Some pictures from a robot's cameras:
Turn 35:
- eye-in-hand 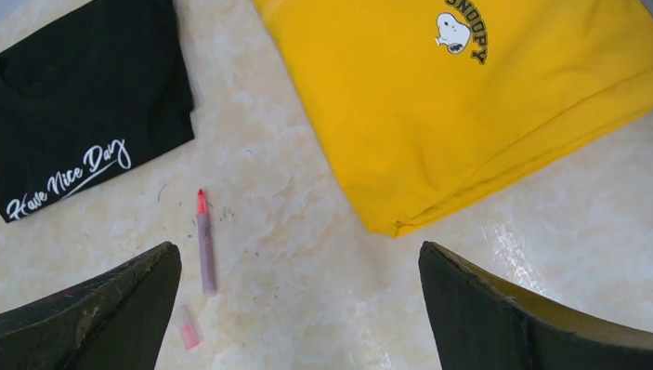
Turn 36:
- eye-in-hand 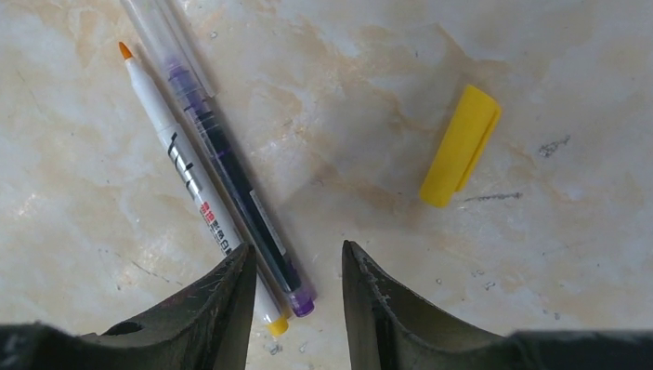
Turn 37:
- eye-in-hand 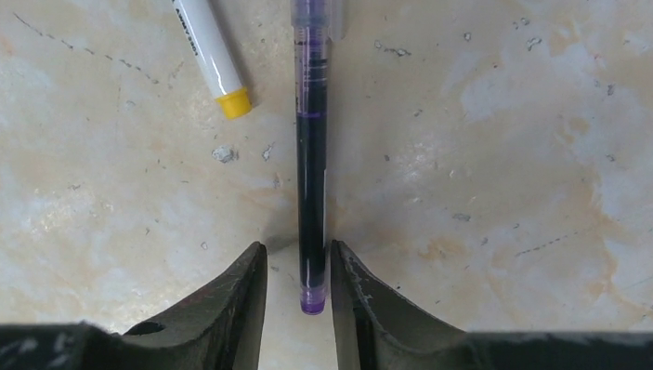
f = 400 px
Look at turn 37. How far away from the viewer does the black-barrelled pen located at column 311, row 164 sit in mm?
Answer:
130 millimeters
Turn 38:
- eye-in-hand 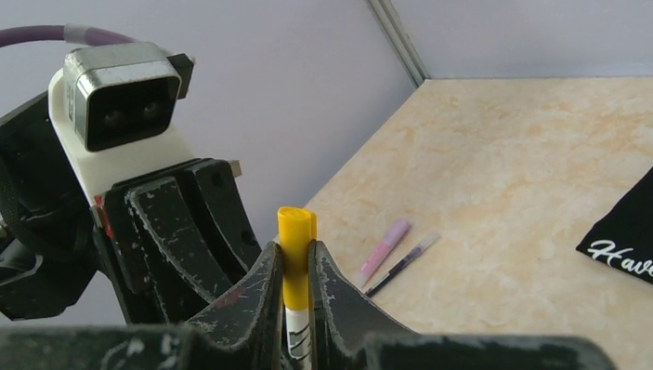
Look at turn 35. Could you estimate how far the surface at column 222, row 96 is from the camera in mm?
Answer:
415 millimeters
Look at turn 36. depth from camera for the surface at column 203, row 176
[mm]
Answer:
160 millimeters
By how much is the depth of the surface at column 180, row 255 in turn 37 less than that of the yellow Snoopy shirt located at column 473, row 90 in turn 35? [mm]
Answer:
177 millimeters
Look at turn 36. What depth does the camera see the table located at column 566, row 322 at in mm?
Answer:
159 millimeters
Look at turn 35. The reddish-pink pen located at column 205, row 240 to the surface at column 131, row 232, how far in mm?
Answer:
94 millimeters
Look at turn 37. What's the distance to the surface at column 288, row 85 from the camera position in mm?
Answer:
129 millimeters
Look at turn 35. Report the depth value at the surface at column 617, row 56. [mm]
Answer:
301 millimeters
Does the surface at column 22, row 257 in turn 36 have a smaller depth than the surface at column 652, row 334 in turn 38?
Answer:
yes
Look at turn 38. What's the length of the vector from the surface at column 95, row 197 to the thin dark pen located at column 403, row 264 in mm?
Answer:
435 millimeters
